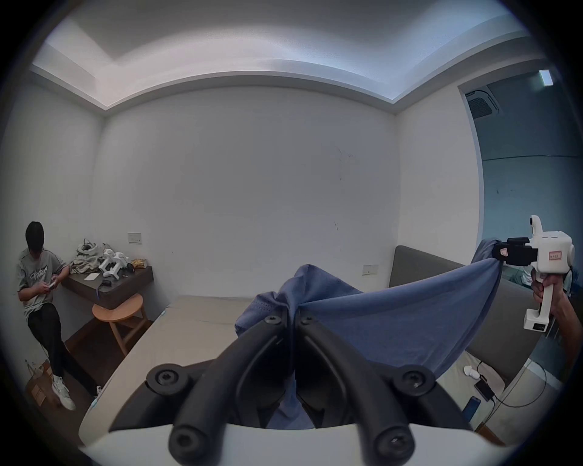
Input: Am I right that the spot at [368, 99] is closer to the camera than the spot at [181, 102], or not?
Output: No.
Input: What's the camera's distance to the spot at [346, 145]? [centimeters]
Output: 130 centimetres.
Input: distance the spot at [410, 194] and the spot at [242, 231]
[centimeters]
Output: 149 centimetres.
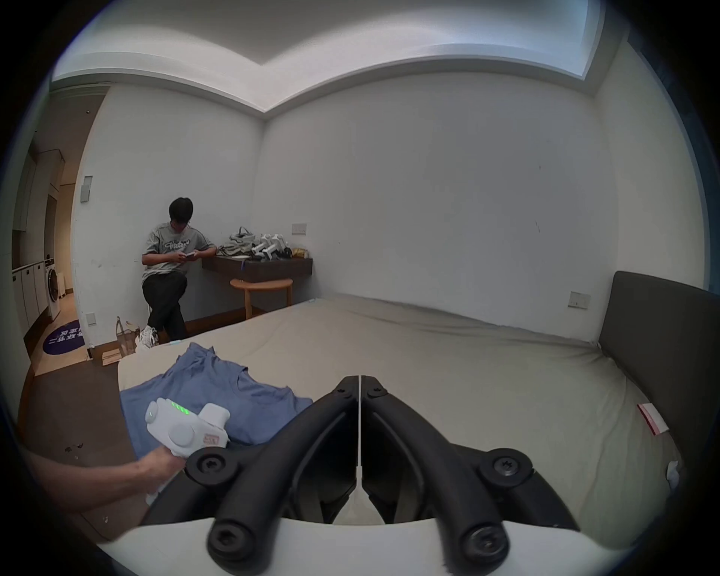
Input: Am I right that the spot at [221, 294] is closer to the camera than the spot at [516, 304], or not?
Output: No.
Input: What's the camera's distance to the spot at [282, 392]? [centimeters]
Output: 51 centimetres.
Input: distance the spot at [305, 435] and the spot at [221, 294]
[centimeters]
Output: 236 centimetres.
